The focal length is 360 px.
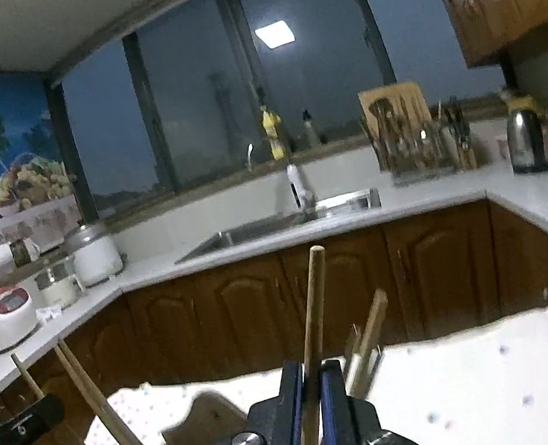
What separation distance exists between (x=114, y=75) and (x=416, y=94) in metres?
1.946

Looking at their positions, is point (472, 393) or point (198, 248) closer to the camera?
point (472, 393)

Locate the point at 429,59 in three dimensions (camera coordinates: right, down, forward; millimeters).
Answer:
(839, -953, 1739)

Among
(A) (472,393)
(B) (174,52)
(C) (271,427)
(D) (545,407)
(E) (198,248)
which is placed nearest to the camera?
(C) (271,427)

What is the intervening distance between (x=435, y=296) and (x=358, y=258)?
309 millimetres

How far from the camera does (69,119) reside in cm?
230.1

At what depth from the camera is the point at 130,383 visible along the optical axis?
1.322 metres

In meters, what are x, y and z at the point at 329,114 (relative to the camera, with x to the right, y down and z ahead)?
(0.303, -0.615, 1.953)

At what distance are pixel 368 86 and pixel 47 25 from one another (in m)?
1.980

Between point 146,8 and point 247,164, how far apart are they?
4.286 feet

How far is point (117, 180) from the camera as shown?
2308mm

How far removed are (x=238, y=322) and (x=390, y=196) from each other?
2.513 ft

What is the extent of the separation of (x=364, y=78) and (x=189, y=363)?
5.673ft

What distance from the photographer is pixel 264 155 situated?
2.064 m

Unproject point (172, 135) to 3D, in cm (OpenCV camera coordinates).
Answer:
(-65.0, -57.0, 219.8)

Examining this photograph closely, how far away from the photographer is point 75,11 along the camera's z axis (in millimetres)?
1662

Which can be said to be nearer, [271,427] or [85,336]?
[271,427]

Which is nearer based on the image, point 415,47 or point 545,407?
point 545,407

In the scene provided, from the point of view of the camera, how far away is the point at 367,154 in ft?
5.438

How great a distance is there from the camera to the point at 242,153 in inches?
83.04

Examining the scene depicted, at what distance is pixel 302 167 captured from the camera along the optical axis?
175.1cm

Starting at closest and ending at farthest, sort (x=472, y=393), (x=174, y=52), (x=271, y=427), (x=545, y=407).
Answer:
(x=271, y=427), (x=545, y=407), (x=472, y=393), (x=174, y=52)

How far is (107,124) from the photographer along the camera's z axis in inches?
89.22
